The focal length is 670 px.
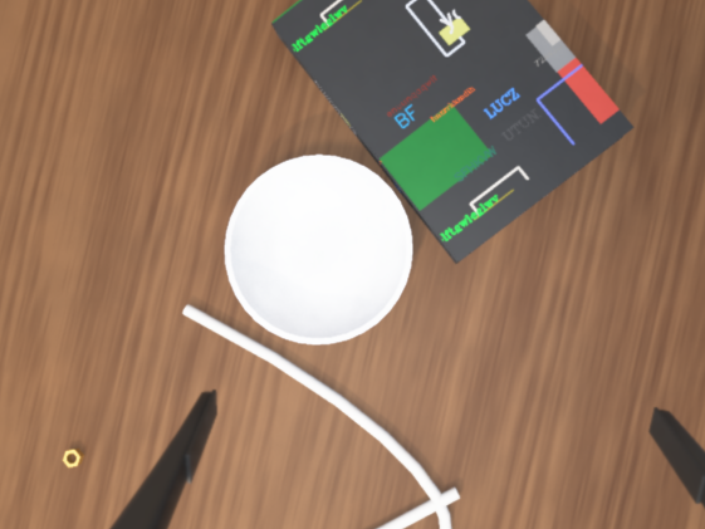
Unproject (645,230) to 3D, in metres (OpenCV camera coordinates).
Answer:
(0.167, -0.019, 0.382)

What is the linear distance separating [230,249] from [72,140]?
0.442ft

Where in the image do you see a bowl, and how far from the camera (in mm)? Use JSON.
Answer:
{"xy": [318, 249], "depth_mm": 398}

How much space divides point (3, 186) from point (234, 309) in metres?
0.170

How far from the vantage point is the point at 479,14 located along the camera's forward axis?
37.8 centimetres

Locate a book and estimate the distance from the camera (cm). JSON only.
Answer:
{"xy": [453, 91], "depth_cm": 37.7}

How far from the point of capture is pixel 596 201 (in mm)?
386

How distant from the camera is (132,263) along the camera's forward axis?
0.415 m

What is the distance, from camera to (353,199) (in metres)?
0.393

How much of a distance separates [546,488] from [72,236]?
12.69 inches

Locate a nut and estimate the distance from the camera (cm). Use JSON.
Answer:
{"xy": [69, 460], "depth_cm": 41.0}

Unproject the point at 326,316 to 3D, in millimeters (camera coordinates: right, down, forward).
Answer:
(-15, 30, 389)

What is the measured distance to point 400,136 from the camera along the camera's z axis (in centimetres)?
37.9

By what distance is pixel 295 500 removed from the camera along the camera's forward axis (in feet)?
1.296

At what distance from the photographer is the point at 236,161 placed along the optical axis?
411mm

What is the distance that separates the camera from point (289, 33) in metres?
0.390

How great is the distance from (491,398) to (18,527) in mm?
300
